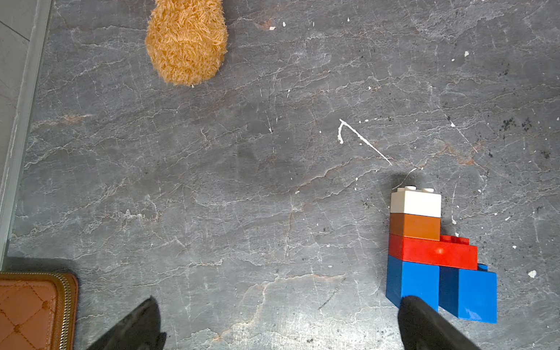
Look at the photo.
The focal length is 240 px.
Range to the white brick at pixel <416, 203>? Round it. 21 centimeters
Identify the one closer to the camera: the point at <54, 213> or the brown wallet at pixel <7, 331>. The brown wallet at pixel <7, 331>
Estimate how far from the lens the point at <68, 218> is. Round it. 26 centimeters
